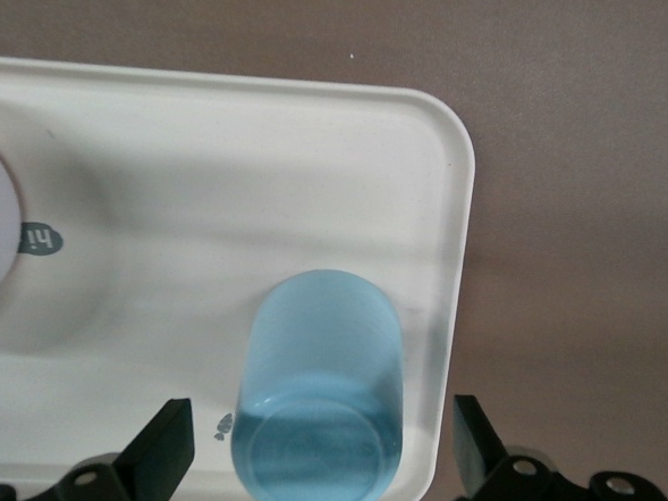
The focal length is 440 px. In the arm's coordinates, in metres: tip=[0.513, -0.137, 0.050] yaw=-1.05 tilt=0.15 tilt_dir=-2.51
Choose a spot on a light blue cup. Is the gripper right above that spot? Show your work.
Light blue cup: pixel (318, 432)
Going straight down, the gripper lands at: (325, 405)
Error right in the picture ≈ 0.000 m
Error up in the picture ≈ 0.014 m (measured in the arm's xy plane; from this camera angle, the point appears below the landing spot)
Picture right, in the arm's axes = (cos(yaw), sin(yaw)) = (cos(-1.05), sin(-1.05)) = (0.498, -0.867)
Picture up, in the arm's axes = (-sin(yaw), cos(yaw)) = (0.867, 0.498)
Move = error right · picture right + error up · picture up = 0.000 · (0.498, -0.867) + 0.014 · (0.867, 0.498) = (0.012, 0.007) m
Target = tip + move = (0.513, -0.137) + (0.012, 0.007) = (0.525, -0.130) m
Length of the move = √(0.012² + 0.007²) = 0.014 m
Lined up (within 0.02 m)? 0.014 < 0.02, so yes
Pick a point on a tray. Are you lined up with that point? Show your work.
Tray: pixel (179, 191)
Going straight down, the gripper lands at: (325, 405)
Error right in the picture ≈ -0.066 m
Error up in the picture ≈ 0.075 m
Picture right, in the arm's axes = (cos(yaw), sin(yaw)) = (cos(-1.05), sin(-1.05)) = (0.498, -0.867)
Picture up, in the arm's axes = (-sin(yaw), cos(yaw)) = (0.867, 0.498)
Move = error right · picture right + error up · picture up = -0.066 · (0.498, -0.867) + 0.075 · (0.867, 0.498) = (0.032, 0.095) m
Target = tip + move = (0.513, -0.137) + (0.032, 0.095) = (0.545, -0.042) m
Length of the move = √(0.032² + 0.095²) = 0.100 m
Lined up (within 0.02 m)? 0.100 ≥ 0.02, so no
